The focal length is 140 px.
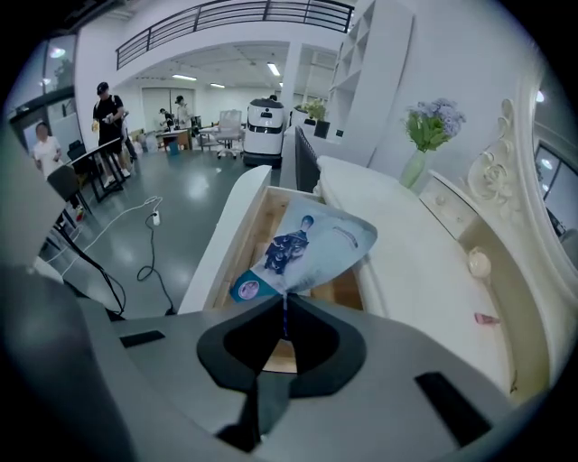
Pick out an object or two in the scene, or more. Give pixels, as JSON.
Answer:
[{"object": "packet", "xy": [311, 241]}]

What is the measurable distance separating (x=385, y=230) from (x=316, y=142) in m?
0.841

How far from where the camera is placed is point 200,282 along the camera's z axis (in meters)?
0.115

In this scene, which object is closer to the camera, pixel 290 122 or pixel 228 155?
pixel 290 122

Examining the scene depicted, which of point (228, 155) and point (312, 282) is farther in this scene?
point (228, 155)

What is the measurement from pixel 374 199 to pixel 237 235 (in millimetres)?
241

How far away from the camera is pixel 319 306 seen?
83mm

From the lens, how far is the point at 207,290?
11.1 centimetres

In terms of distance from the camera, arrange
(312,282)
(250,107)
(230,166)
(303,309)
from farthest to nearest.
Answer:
1. (230,166)
2. (250,107)
3. (312,282)
4. (303,309)

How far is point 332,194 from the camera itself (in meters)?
0.215

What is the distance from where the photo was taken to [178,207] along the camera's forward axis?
1.361 m

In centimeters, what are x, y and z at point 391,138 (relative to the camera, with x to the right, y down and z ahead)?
(58.9, -52.3, 59.7)

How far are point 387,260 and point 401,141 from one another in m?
0.795

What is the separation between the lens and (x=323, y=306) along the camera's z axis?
0.083 meters

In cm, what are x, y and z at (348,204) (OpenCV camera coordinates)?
(8.8, -3.6, 19.6)

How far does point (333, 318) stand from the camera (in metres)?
0.066

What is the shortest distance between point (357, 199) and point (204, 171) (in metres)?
2.569

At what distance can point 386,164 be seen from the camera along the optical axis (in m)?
0.651
